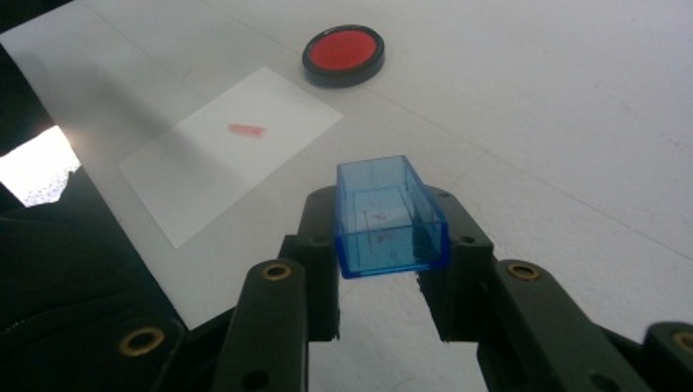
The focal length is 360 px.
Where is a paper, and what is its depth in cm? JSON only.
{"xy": [200, 167], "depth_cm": 26.1}
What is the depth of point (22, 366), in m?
0.164
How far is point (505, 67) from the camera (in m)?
0.269
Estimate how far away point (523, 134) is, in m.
0.231
